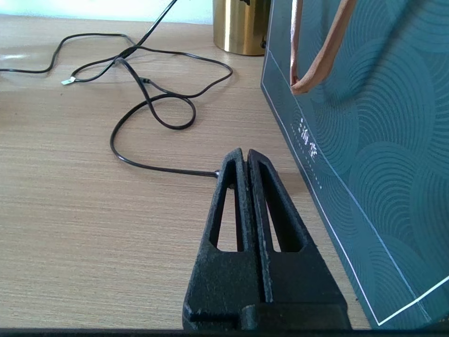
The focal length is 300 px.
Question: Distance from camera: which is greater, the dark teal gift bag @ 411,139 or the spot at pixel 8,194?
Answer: the spot at pixel 8,194

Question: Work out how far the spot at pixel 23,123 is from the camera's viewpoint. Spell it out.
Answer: thirty-six centimetres

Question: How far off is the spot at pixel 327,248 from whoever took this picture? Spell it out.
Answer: twenty-six centimetres

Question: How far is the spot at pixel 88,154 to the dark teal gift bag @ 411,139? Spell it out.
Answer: thirty centimetres

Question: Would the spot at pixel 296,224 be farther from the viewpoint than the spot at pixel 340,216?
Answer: nope

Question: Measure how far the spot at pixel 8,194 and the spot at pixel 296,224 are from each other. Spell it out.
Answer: thirty-one centimetres

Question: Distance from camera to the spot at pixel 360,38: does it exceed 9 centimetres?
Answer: yep

